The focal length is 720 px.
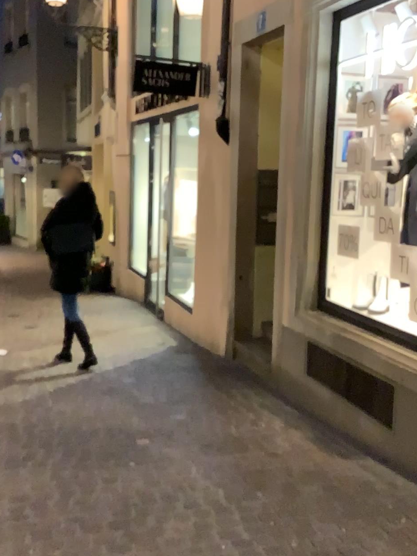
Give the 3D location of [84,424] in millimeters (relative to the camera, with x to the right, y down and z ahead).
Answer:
(-778, 922, 4493)

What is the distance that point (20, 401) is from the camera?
498 cm

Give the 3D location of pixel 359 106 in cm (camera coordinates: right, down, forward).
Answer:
(94, -107, 447)

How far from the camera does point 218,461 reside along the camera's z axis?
12.7 feet

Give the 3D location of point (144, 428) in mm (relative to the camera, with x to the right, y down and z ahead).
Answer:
(-394, 930, 4437)

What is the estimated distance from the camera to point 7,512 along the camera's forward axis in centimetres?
321

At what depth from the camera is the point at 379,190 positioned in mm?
4501

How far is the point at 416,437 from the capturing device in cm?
364

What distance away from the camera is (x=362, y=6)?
4.32 meters

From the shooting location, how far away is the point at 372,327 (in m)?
4.44

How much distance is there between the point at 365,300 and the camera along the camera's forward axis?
4.75m

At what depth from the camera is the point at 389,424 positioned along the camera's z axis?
391 centimetres
